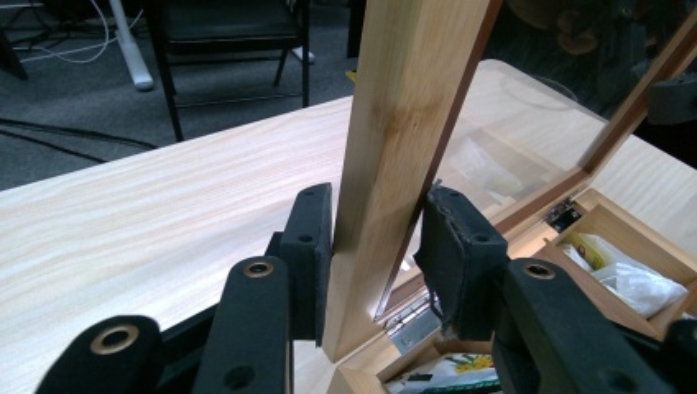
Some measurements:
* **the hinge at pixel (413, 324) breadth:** 0.6 in
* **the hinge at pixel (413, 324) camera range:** 6.6 in
